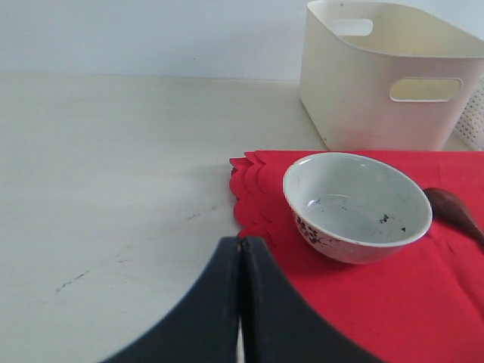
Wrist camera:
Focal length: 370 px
(1) How much lateral travel brings the tool tip in line with the dark spoon?
Solution: Right by 0.197 meters
(2) How far left/right must the TCP travel to sit in line with the bowl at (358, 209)?
Solution: Right by 0.110 meters
(3) Along the approach direction, how far must the gripper still advance to reach the bowl?
Solution: Around 0.215 meters
